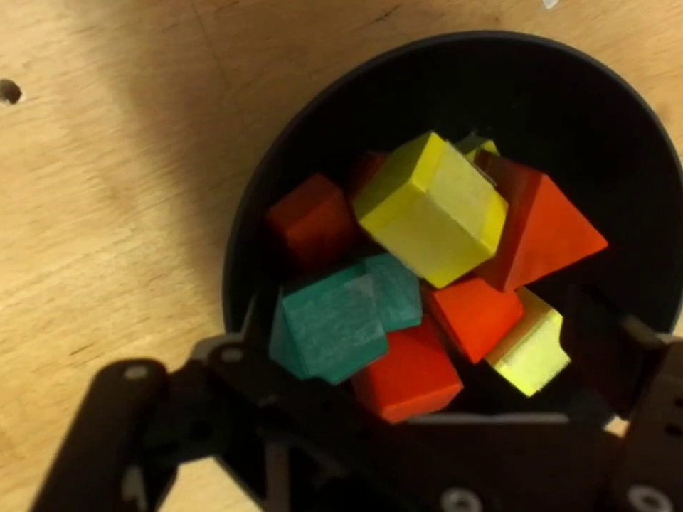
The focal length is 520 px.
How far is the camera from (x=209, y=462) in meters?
0.258

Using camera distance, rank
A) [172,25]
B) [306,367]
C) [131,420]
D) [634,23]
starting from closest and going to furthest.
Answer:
[131,420], [306,367], [172,25], [634,23]

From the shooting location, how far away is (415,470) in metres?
0.073

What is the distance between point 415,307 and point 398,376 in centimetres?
3.1

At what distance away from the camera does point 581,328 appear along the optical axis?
0.493ft

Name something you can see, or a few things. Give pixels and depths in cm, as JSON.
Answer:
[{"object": "red wedge", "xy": [545, 238], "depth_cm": 17.6}, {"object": "yellow block", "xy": [430, 212], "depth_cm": 16.2}]

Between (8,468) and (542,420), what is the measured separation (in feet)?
0.826

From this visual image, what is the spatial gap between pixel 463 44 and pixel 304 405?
0.130m

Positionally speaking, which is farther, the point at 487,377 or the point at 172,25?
the point at 487,377

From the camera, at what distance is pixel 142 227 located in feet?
0.734

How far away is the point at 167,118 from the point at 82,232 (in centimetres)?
6.1

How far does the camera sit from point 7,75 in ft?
0.660

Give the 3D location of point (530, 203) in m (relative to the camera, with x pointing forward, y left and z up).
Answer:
(0.174, -0.063, 0.017)

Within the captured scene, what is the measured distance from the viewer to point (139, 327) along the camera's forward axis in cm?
23.5

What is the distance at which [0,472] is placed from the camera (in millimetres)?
242

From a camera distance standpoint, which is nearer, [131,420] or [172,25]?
[131,420]

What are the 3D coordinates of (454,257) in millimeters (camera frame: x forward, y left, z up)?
(170, -37, -1)

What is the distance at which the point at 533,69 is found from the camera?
0.600ft
